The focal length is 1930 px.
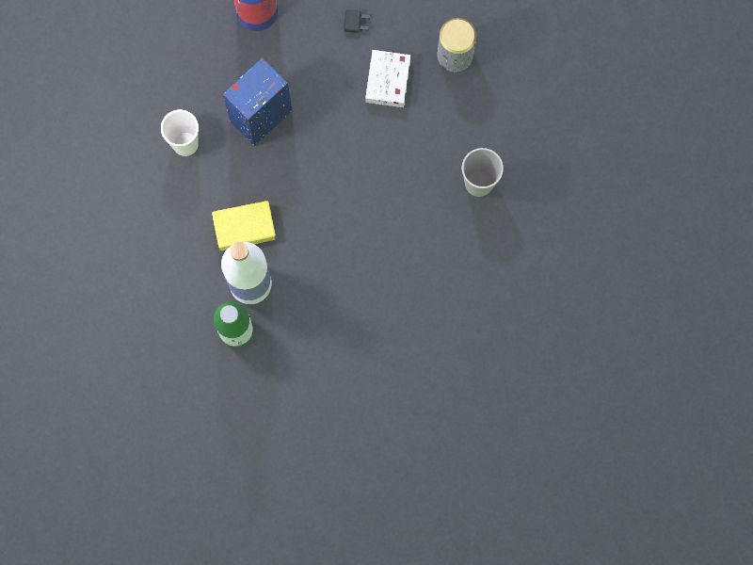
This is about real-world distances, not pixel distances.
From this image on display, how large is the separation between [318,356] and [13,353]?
1.785ft

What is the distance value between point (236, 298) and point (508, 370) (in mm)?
502

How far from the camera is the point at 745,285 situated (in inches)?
136.63

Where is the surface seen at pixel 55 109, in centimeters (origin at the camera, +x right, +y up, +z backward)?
(-58.7, 31.5, -352.7)

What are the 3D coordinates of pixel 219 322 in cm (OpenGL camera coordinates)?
(-26.9, -6.9, -331.2)

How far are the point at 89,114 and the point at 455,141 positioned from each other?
66.8cm

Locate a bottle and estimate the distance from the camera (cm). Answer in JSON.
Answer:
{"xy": [247, 272], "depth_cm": 324.9}

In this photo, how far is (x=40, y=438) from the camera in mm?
3418

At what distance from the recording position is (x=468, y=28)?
3.430 meters

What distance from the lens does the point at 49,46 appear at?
3549 mm

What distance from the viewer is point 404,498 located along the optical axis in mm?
3400

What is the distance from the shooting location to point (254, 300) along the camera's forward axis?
3434 mm

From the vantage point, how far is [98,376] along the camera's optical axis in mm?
3438

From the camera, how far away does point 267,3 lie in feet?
11.263

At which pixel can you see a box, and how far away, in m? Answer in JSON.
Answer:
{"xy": [258, 102], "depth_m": 3.342}

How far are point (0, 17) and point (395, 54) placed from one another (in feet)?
2.405
